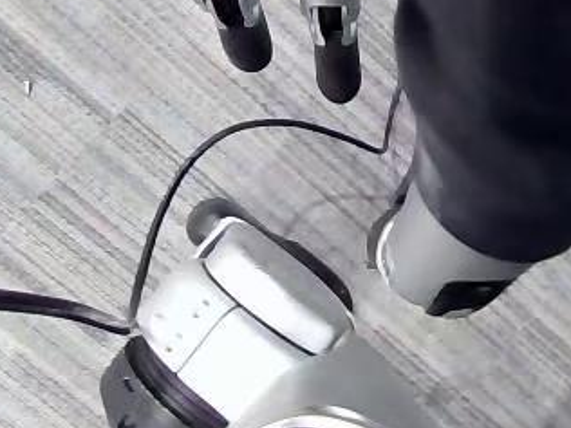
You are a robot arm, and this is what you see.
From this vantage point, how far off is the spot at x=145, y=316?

The spot at x=145, y=316 sits about 0.254 m away.

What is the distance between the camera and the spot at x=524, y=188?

Depth: 0.065 m.

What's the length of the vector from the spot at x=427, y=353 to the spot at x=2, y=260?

Roughly 0.449 m in a straight line.

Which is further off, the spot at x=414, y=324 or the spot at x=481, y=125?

The spot at x=414, y=324 is deeper.

